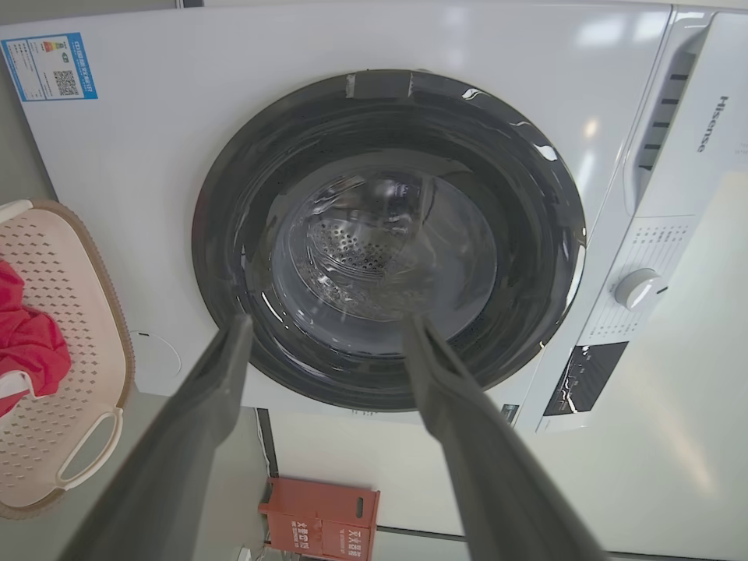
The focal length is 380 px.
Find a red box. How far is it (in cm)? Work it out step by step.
Position in the image: (320, 518)
Endpoints: (259, 512), (375, 527)
Apparent size = √((375 - 259)² + (527 - 512)²) = 117 px
Physical size ≈ 55.5 cm
Distance = focal length × physical size / apparent size = 380 × 55.5 / 117 = 180.3 cm
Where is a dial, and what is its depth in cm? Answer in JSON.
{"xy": [636, 287], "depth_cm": 52.1}
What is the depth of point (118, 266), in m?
0.60
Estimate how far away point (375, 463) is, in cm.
173.2
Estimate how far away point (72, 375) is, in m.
0.53
